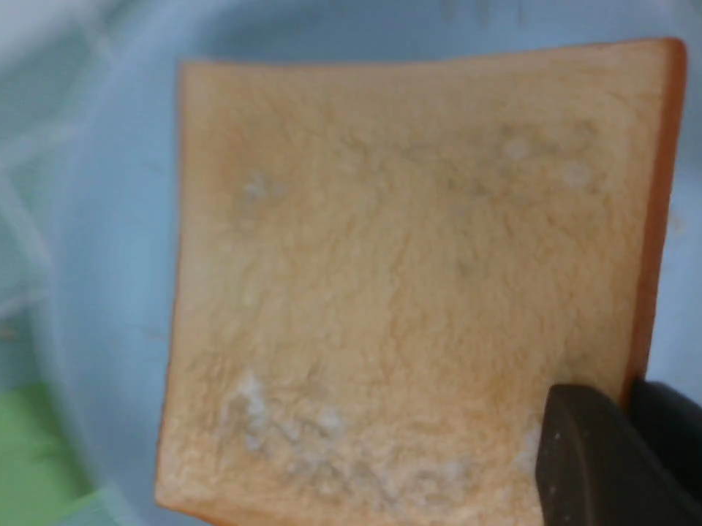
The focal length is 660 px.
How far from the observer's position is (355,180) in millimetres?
122

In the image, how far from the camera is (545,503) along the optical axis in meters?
0.112

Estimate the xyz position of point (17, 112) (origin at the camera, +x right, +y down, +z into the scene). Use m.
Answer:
(-0.113, -0.051, 0.225)

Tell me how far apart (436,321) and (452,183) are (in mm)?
25

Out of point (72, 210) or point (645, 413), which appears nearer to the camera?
point (645, 413)

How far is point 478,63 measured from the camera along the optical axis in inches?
4.55

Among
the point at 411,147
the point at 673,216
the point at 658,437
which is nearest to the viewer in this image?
the point at 658,437

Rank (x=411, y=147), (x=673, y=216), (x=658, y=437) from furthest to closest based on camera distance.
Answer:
1. (x=673, y=216)
2. (x=411, y=147)
3. (x=658, y=437)

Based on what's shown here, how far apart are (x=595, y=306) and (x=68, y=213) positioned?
16.7cm

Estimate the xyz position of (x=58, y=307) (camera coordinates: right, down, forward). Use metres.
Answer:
(-0.093, 0.014, 0.210)

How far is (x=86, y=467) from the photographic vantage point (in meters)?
0.203

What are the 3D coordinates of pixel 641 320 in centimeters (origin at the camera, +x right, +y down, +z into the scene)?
(4.8, 0.9, 10.9)

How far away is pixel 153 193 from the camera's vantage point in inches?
8.41

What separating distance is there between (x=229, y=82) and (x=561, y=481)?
0.301 feet

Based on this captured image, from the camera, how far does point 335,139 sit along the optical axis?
0.123 meters

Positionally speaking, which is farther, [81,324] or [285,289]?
[81,324]

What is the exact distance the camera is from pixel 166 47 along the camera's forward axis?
21.1 centimetres

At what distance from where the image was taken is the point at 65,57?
0.221 meters

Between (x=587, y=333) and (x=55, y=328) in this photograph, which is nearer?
(x=587, y=333)

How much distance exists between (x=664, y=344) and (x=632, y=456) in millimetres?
105

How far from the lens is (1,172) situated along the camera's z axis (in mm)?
226

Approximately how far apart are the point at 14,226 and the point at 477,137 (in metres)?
0.175
